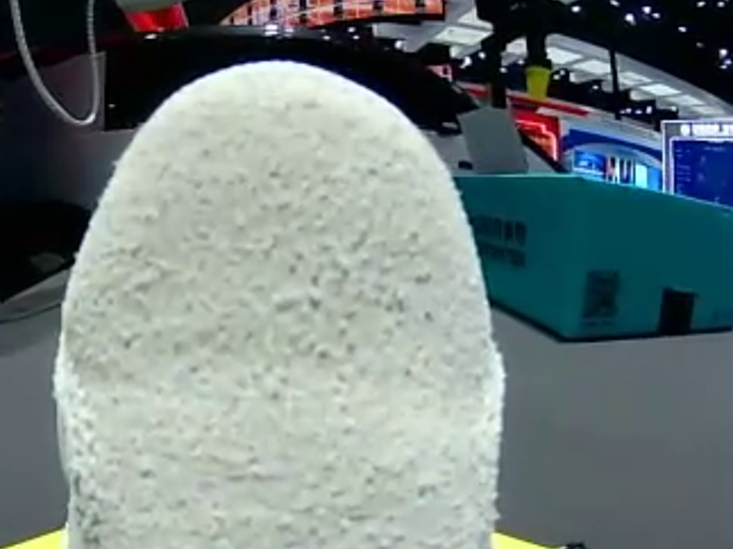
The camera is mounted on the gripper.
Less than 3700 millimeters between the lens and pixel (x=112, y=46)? yes
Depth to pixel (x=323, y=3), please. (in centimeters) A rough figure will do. 484 centimeters
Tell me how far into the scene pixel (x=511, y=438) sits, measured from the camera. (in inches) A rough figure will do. 9 inches
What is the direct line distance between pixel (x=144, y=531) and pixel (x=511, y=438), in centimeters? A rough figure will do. 22 centimeters
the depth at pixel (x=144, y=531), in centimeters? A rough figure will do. 5 centimeters
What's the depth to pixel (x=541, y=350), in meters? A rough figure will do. 0.37 meters
